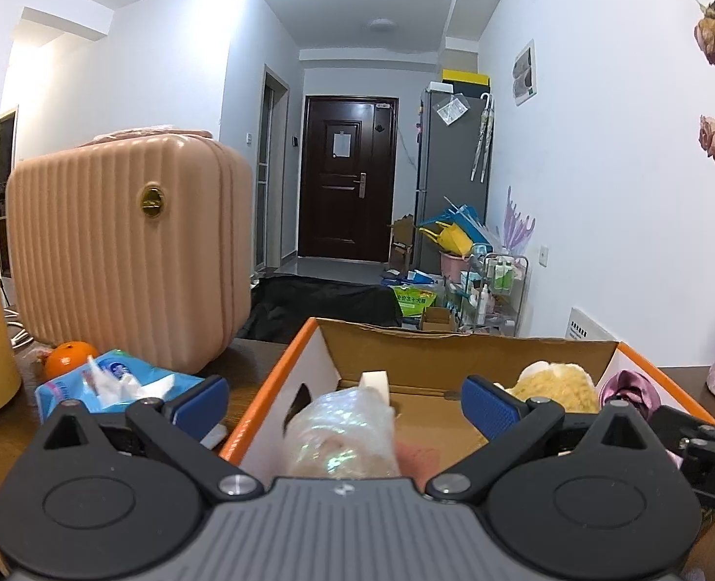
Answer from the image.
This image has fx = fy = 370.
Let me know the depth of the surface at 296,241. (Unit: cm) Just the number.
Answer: 470.3
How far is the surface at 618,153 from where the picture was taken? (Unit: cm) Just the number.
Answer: 92.9
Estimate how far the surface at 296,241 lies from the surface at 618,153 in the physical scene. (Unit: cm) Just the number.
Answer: 413.4
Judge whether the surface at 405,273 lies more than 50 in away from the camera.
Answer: Yes
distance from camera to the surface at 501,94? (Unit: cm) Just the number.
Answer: 224.1
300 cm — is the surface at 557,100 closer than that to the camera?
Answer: Yes
